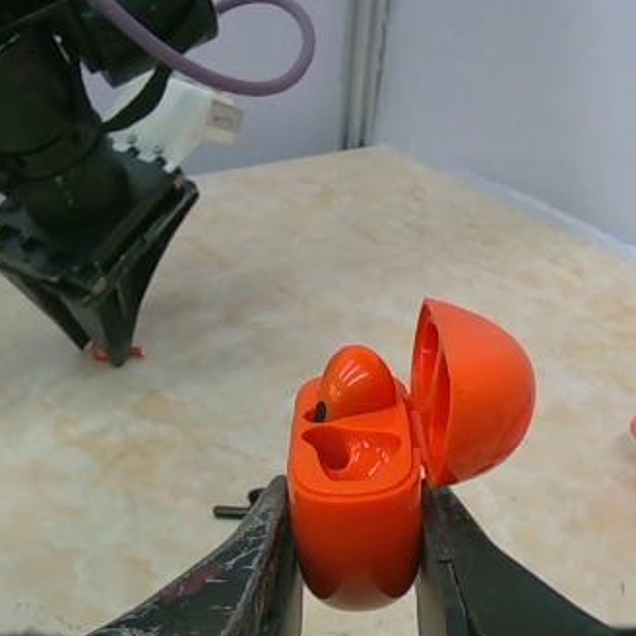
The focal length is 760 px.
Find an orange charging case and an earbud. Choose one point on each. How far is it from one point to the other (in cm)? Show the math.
Orange charging case: at (367, 433), depth ≈ 12.5 cm
Earbud: at (359, 384), depth ≈ 13.4 cm
Offset in the image plane ≈ 0.8 cm
Depth offset = 13.4 − 12.5 = 0.9 cm
Straight-line distance = √(offset in the image plane² + depth offset²) = √(0.8² + 0.9²) = 1.2 cm
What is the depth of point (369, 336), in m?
0.54
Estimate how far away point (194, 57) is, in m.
0.76
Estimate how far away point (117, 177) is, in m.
0.40
